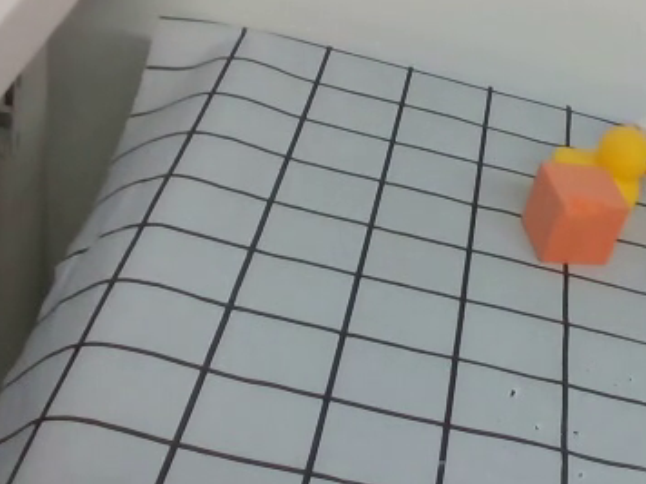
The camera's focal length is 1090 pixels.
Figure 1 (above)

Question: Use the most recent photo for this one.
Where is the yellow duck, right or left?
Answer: right

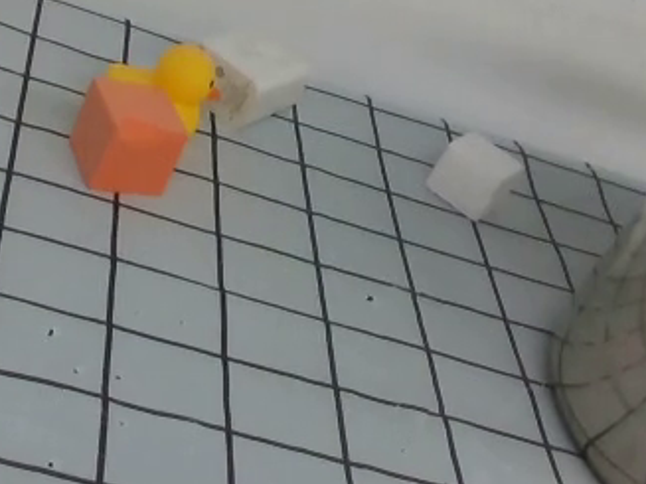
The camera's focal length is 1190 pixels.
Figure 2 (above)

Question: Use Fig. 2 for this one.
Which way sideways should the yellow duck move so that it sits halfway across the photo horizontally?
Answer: right

